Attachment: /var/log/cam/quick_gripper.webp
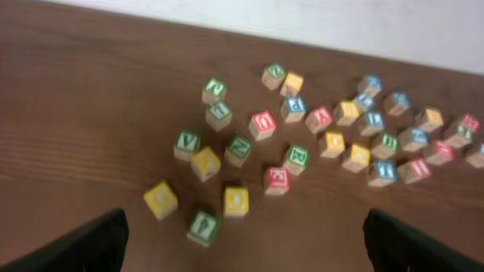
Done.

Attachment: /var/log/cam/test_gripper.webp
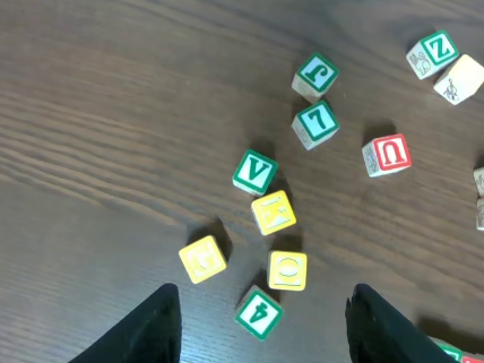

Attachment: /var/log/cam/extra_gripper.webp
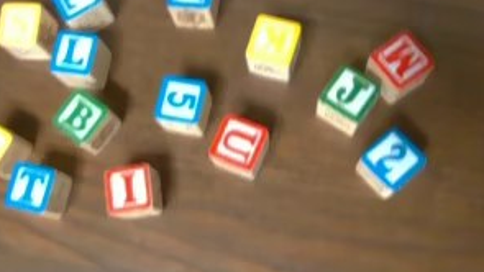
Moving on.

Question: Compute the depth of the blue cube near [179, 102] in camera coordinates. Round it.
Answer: That's 35 cm.

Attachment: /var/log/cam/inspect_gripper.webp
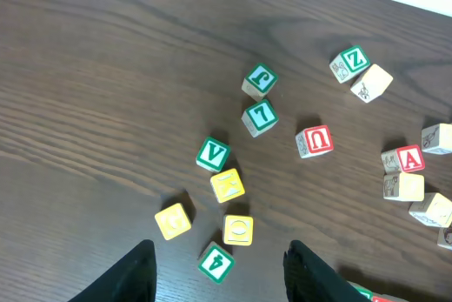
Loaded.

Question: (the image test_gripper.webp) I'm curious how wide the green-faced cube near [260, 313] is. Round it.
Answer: About 3 cm, judging by the image.

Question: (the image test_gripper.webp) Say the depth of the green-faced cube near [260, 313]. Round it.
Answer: It's about 29 cm away.

